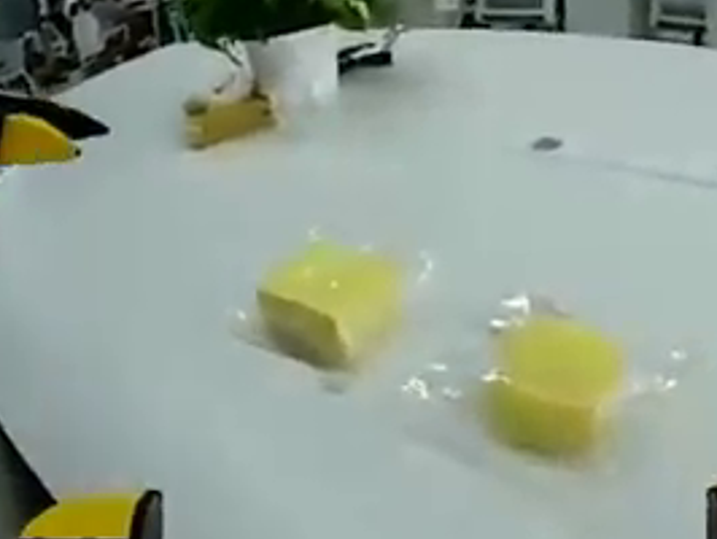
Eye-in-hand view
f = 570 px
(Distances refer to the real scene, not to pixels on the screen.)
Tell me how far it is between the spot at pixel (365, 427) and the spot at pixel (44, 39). Roughly 6511 mm.
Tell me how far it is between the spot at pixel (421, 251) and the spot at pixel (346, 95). Roughly 518 mm.
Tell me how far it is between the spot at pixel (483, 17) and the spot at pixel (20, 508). Roughly 3579 mm.
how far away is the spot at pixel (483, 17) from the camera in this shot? Roughly 3276 mm.
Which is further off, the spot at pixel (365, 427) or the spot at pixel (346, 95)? The spot at pixel (346, 95).
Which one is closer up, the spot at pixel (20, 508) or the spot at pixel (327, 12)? The spot at pixel (20, 508).
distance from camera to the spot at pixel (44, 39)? Roughly 5193 mm.
